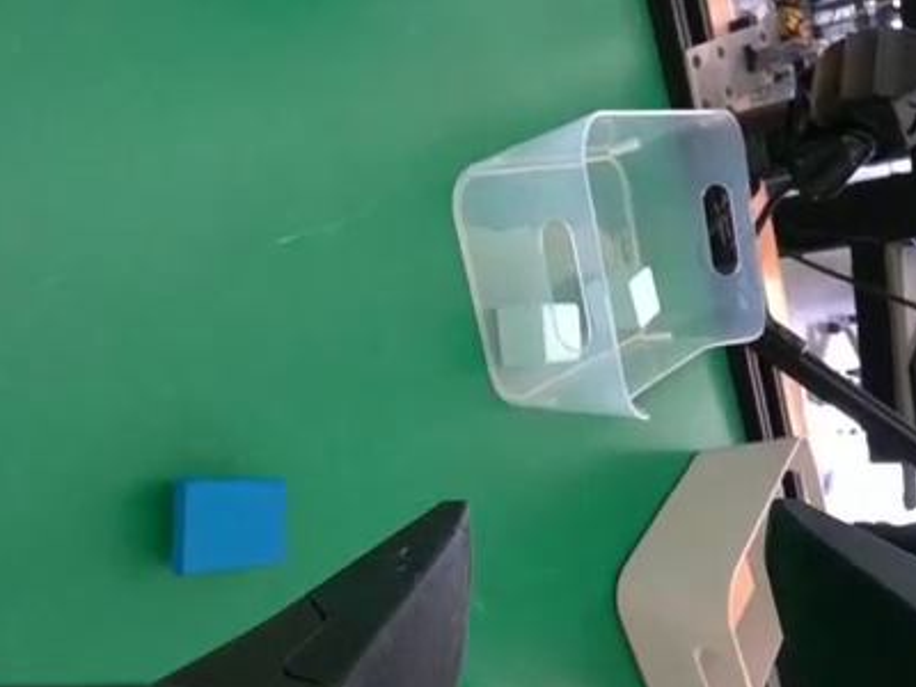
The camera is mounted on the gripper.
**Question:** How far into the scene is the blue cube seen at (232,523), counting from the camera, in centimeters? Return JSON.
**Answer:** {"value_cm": 23.6}

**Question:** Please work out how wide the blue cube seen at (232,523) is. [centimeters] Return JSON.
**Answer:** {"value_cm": 3.6}

